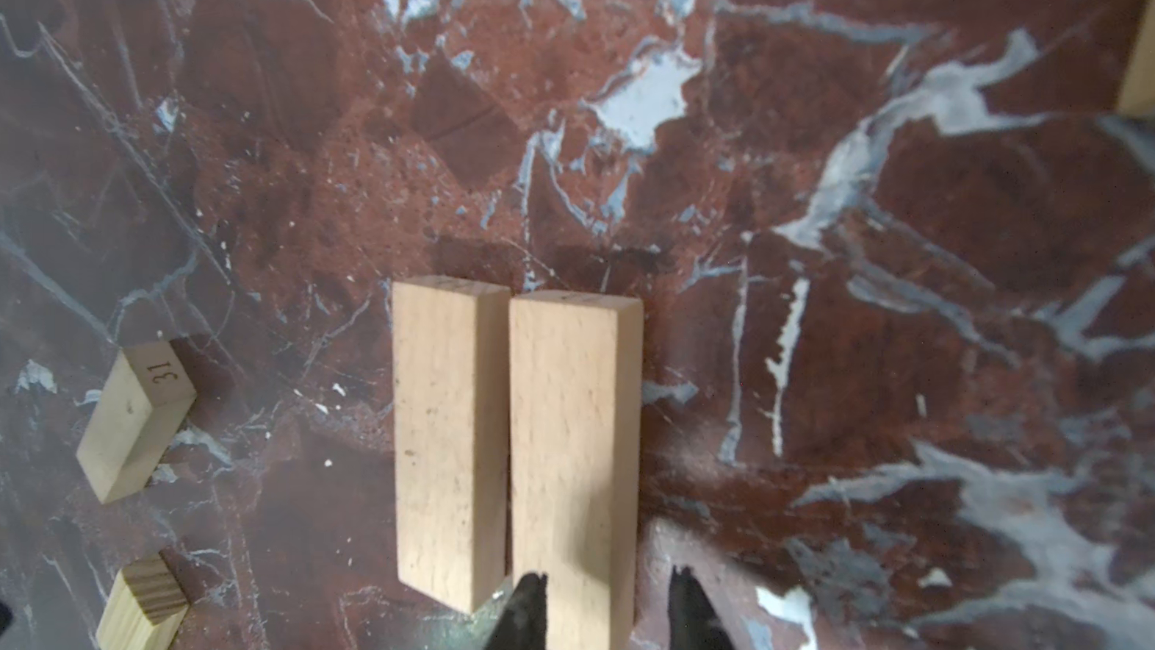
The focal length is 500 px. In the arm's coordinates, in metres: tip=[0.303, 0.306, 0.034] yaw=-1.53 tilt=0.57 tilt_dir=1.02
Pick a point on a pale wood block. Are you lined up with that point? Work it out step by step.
Pale wood block: pixel (146, 396)
Spot straight below the gripper: (614, 569)
Gap right in the picture ≈ -0.183 m
Gap up in the picture ≈ 0.009 m
Picture right, in the arm's axes = (cos(yaw), sin(yaw)) = (cos(-1.53), sin(-1.53)) = (0.041, -0.999)
Picture up, in the arm's axes = (-sin(yaw), cos(yaw)) = (0.999, 0.041)
Move = gap right × picture right + gap up × picture up = -0.183 × (0.041, -0.999) + 0.009 × (0.999, 0.041) = (0.001, 0.183) m
New position = tip + move = (0.303, 0.306) + (0.001, 0.183) = (0.304, 0.489) m
Length of the move = √(0.001² + 0.183²) = 0.183 m
Lined up (within 0.02 m)? 0.183 ≥ 0.02, so no
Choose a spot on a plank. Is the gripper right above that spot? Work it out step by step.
Plank: pixel (146, 605)
Spot straight below the gripper: (614, 569)
Gap right in the picture ≈ -0.219 m
Gap up in the picture ≈ -0.083 m
Picture right, in the arm's axes = (cos(yaw), sin(yaw)) = (cos(-1.53), sin(-1.53)) = (0.041, -0.999)
Picture up, in the arm's axes = (-sin(yaw), cos(yaw)) = (0.999, 0.041)
Move = gap right × picture right + gap up × picture up = -0.219 × (0.041, -0.999) + (-0.083) × (0.999, 0.041) = (-0.092, 0.215) m
New position = tip + move = (0.303, 0.306) + (-0.092, 0.215) = (0.211, 0.521) m
Length of the move = √((-0.092)² + 0.215²) = 0.234 m
Lined up (within 0.02 m)? 0.234 ≥ 0.02, so no
